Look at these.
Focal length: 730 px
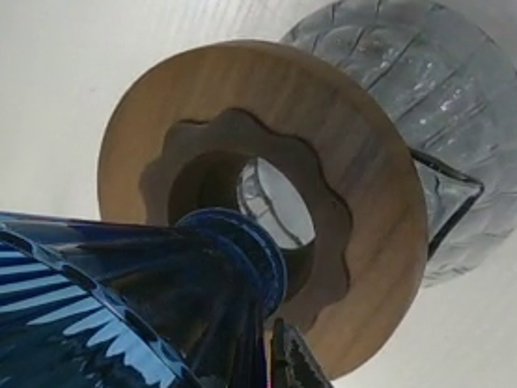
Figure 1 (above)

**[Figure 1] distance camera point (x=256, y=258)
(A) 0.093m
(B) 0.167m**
B

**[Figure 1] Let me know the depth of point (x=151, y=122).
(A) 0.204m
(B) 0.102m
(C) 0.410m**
A

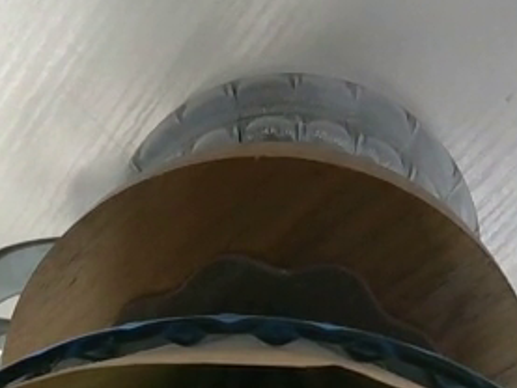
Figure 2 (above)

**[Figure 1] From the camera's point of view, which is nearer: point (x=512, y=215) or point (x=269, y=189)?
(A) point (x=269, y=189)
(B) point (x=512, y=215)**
A

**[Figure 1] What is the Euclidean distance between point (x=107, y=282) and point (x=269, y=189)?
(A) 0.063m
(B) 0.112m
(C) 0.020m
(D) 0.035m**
B

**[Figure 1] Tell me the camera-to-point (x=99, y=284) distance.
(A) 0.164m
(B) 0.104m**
B

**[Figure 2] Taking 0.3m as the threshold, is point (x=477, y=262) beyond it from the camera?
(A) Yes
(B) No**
B

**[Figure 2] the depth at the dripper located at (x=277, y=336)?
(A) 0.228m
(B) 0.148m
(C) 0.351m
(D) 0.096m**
D

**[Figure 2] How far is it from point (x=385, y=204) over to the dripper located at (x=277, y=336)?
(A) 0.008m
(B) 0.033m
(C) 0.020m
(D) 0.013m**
B

